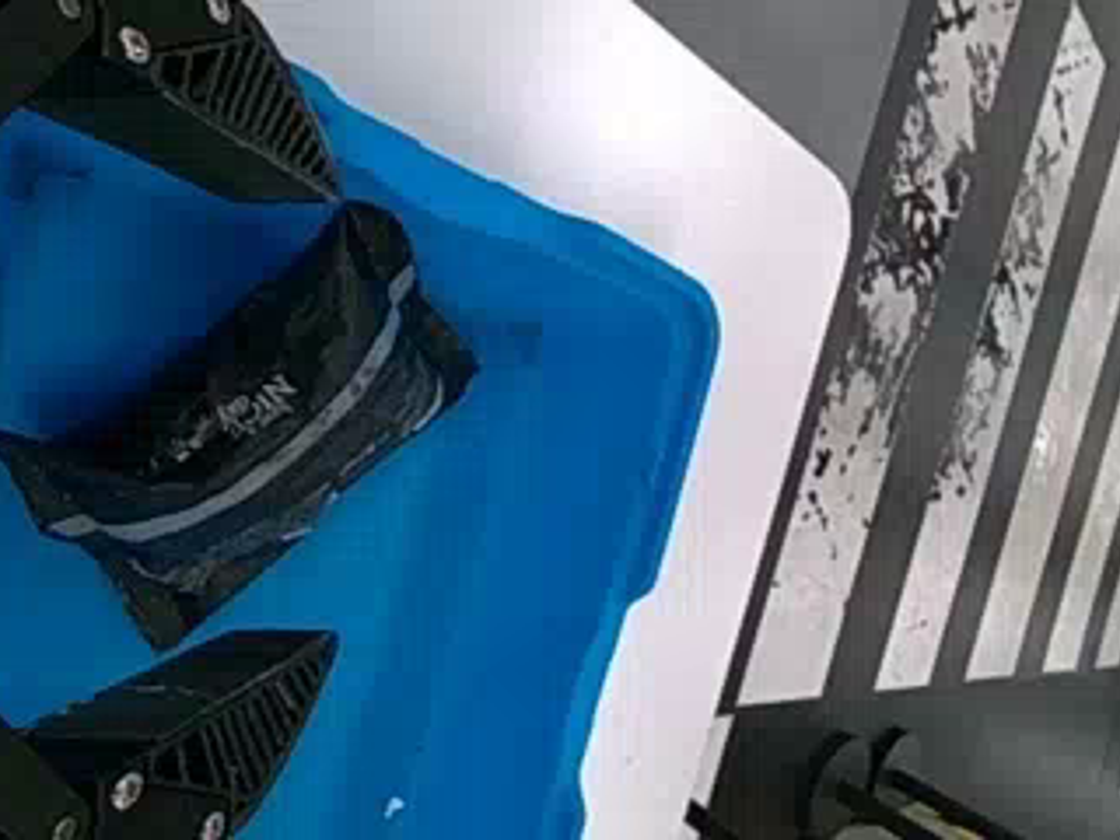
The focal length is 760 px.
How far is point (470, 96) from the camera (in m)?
0.284
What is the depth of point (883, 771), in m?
2.419
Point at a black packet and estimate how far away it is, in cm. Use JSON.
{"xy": [187, 484], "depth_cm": 20.1}
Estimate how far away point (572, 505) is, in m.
0.299
